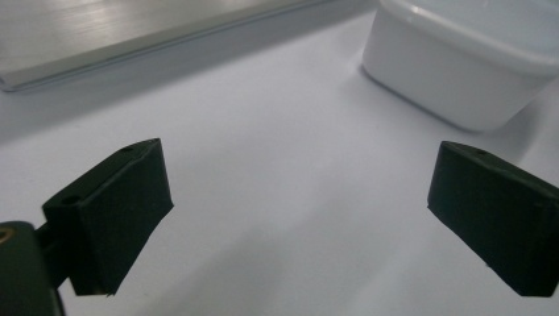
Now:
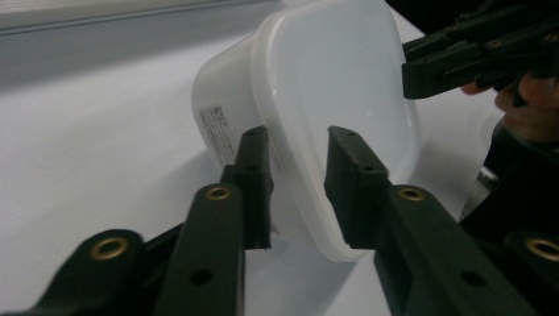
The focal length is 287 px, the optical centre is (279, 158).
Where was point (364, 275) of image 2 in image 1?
hidden
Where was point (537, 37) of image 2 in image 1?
out of view
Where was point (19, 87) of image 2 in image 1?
[205, 70]
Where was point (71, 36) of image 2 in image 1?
[230, 35]
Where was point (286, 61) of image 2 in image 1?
out of view
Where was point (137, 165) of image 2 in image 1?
[295, 117]
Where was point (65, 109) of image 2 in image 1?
[236, 82]
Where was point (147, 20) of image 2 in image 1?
[278, 18]
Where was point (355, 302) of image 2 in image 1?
hidden
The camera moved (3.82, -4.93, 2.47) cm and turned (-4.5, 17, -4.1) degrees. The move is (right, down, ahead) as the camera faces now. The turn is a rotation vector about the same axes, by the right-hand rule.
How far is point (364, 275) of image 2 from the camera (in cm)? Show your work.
Match in image 1: hidden, so can't triangulate
Estimated depth: about 18.5 cm
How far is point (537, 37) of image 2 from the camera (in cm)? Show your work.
Match in image 1: out of view, so can't triangulate
Estimated depth: about 15.3 cm
